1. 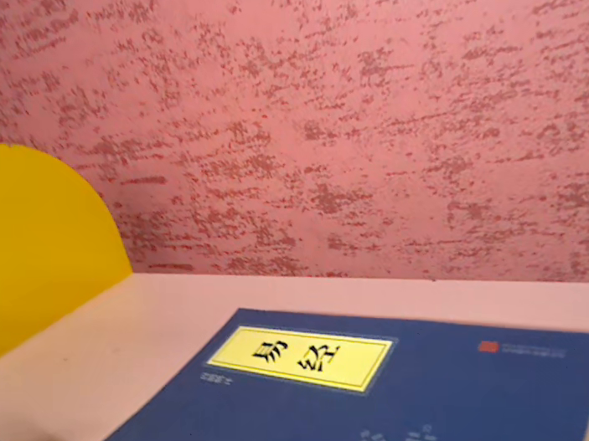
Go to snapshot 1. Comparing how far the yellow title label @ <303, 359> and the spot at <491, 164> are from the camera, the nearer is the yellow title label @ <303, 359>.
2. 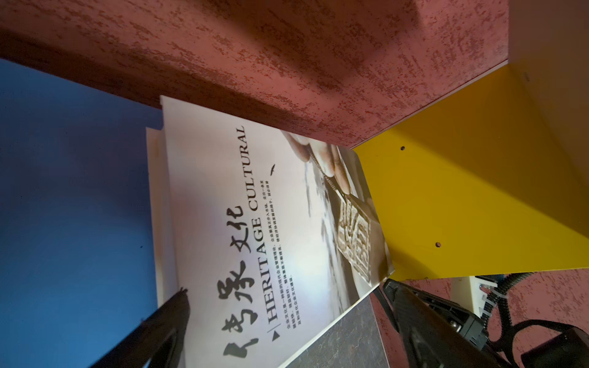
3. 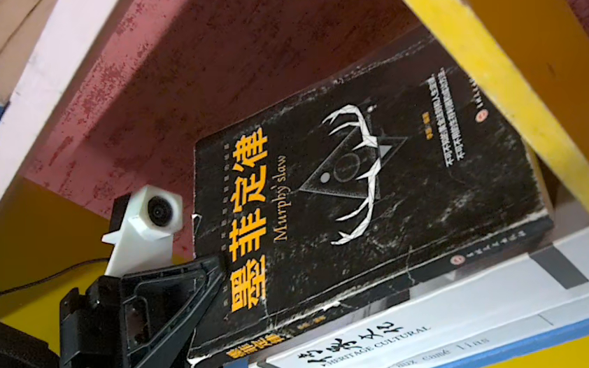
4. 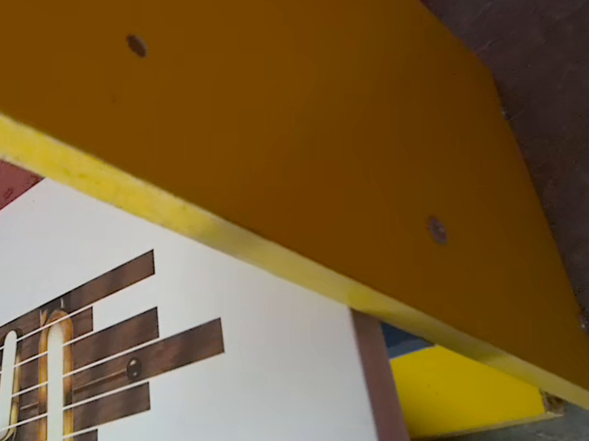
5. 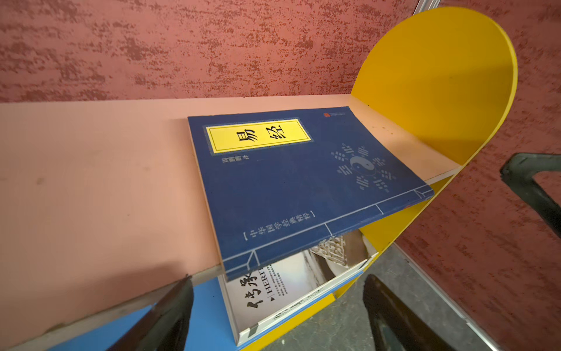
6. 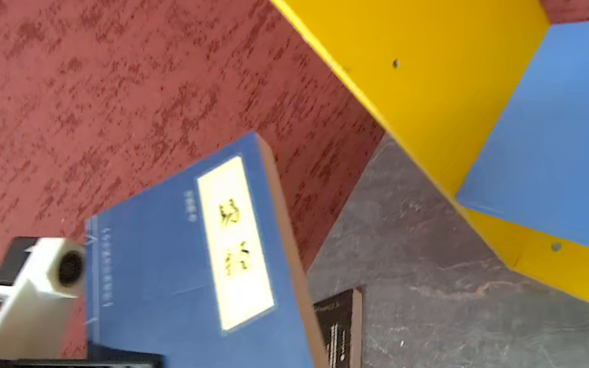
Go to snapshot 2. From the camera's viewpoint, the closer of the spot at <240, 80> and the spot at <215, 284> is the spot at <215, 284>.
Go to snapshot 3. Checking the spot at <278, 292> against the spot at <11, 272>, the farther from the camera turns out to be the spot at <11, 272>.
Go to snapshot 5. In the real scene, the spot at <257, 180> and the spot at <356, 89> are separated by 12 inches, point to point.
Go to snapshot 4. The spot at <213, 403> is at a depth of 7 inches.
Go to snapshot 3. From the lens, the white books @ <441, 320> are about 10 inches away.
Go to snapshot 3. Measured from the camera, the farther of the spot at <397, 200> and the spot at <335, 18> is the spot at <335, 18>.
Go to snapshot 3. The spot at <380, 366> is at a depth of 12 inches.
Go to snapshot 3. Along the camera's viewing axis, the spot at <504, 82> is 5 inches out.
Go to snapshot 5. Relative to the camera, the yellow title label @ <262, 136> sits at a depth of 7 inches.
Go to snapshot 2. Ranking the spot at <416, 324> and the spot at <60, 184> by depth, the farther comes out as the spot at <60, 184>.
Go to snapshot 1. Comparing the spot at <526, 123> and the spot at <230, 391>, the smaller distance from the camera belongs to the spot at <230, 391>.
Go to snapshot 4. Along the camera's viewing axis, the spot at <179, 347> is 8 inches out.
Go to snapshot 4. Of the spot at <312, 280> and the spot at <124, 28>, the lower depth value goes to the spot at <124, 28>.
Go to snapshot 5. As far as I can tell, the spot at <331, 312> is 19 inches from the camera.
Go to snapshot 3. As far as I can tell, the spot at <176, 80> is 21 inches from the camera.
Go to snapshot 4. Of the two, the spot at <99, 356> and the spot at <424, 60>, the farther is the spot at <424, 60>.
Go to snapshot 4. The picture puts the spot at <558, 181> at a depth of 14 inches.
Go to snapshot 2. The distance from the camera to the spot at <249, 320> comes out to 5 inches.
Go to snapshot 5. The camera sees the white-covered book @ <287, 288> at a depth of 12 inches.
